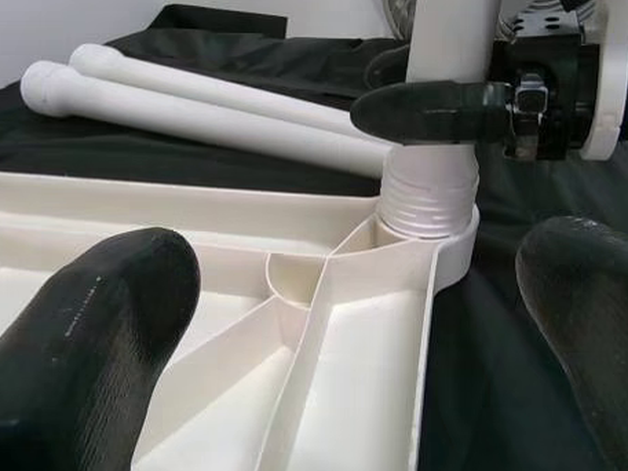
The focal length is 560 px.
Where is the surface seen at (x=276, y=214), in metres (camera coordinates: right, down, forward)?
(-0.022, -0.012, 0.317)

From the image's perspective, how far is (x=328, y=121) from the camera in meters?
0.399

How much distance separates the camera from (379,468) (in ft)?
0.692

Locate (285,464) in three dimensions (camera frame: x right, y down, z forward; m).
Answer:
(-0.011, 0.086, 0.215)

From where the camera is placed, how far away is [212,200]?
1.044ft

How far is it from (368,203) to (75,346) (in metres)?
0.254

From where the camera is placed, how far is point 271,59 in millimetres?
531

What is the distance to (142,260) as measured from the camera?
82 millimetres

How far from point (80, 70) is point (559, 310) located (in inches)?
17.99

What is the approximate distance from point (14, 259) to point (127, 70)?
0.689ft

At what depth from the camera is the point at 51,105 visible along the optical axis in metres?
0.438

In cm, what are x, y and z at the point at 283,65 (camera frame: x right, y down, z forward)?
(-3.0, -16.0, 51.9)

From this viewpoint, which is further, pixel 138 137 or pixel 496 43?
pixel 138 137

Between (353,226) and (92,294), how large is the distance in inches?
9.86

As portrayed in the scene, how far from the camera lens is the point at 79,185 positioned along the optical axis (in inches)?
12.80

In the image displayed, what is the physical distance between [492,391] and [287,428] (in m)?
0.092

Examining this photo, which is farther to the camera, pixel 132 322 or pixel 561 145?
pixel 561 145

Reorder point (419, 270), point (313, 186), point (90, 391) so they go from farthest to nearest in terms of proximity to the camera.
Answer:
point (313, 186) → point (419, 270) → point (90, 391)

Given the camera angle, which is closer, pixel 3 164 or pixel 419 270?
pixel 419 270

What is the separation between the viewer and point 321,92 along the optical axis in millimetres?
471

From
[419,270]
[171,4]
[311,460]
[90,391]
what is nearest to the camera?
[90,391]

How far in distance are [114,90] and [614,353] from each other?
0.427 metres

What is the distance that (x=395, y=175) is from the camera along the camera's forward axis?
294mm
